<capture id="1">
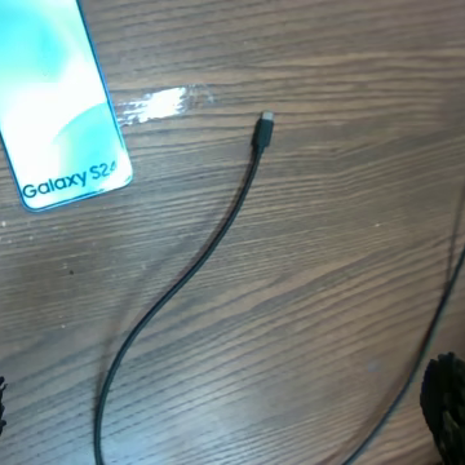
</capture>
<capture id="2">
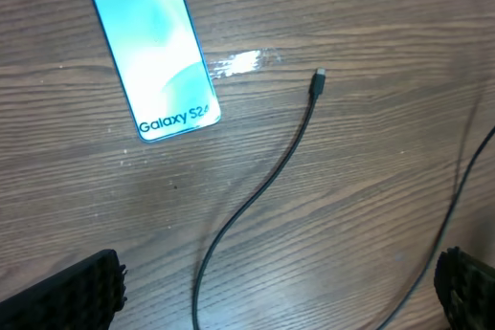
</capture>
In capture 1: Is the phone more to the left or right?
left
